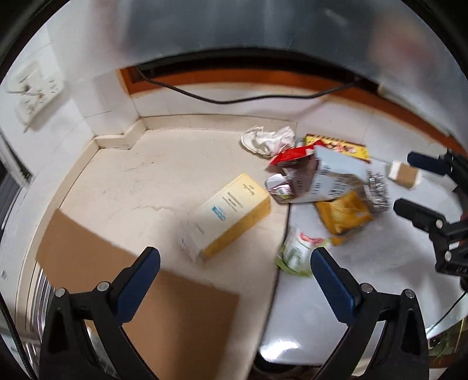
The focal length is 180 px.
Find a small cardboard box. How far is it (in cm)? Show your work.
Pixel: (234, 209)
Endpoints: (184, 248), (263, 187)
Size in pixels = sqrt((263 - 184)^2 + (248 - 187)^2) = 100 px
Actual size ≈ 13.0 cm
Depth = focal length * actual size / size in pixels = 180 * 13.0 / 100 = 23.4 cm
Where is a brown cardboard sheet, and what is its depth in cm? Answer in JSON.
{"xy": [179, 327], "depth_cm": 17.5}
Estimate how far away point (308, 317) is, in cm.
17.7
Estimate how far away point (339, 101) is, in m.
0.25
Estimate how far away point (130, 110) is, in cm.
37.2
